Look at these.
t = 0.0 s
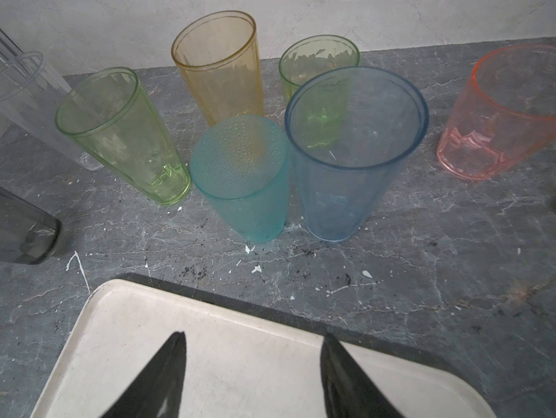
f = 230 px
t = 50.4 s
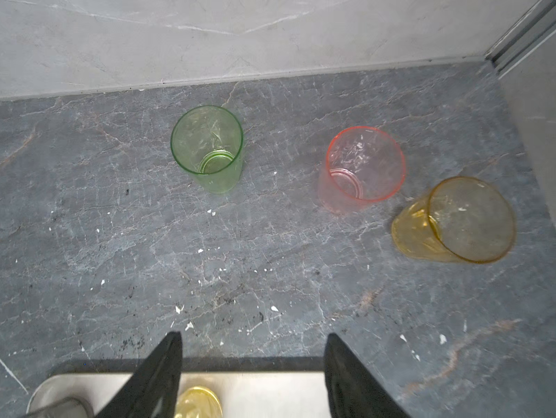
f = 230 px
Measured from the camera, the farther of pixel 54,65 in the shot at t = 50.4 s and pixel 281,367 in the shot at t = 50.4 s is pixel 54,65 in the shot at t = 50.4 s.
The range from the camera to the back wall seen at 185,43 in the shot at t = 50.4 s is 34.2 centimetres.
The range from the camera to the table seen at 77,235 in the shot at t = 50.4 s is 30.5 centimetres.
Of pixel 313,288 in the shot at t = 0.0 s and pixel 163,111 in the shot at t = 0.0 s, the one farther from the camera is pixel 163,111 in the shot at t = 0.0 s.
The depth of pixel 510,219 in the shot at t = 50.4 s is 25.9 centimetres.
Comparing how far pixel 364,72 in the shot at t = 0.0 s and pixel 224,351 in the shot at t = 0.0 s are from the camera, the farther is pixel 224,351 in the shot at t = 0.0 s.
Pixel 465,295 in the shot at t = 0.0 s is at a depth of 22.9 centimetres.
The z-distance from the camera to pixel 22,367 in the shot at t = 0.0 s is 23.0 centimetres.
